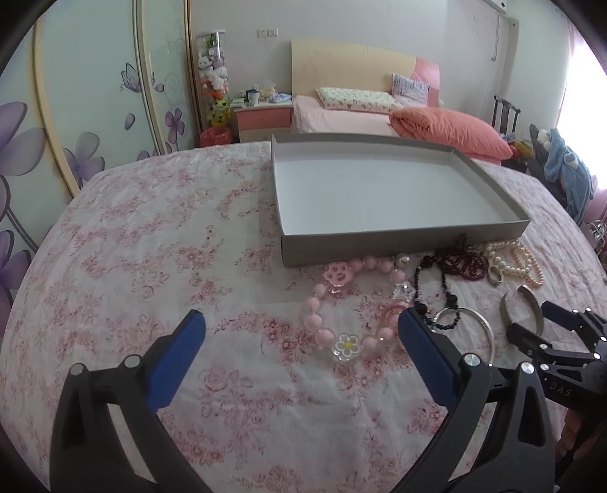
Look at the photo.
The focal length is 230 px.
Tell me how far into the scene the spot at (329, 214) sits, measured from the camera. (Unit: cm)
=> Depth: 23.0 cm.
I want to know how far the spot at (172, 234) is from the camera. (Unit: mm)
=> I'd say 210 mm.
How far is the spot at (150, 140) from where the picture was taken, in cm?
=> Looks like 107.4 cm.
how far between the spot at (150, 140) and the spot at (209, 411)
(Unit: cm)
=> It's about 149.1 cm.
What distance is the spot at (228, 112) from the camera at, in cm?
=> It's about 164.3 cm away.
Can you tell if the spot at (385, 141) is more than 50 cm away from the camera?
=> no
